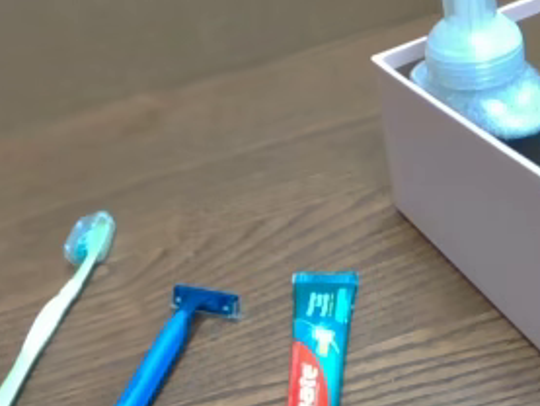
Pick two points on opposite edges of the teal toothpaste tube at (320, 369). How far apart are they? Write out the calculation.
Real span ≈ 2.3 cm
Edges: (292, 367), (342, 371)
Span in pixels = sqrt((342 - 292)^2 + (371 - 367)^2) = 50 px
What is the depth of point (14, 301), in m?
0.39
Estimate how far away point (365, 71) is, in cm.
55.6
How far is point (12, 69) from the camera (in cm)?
58.0
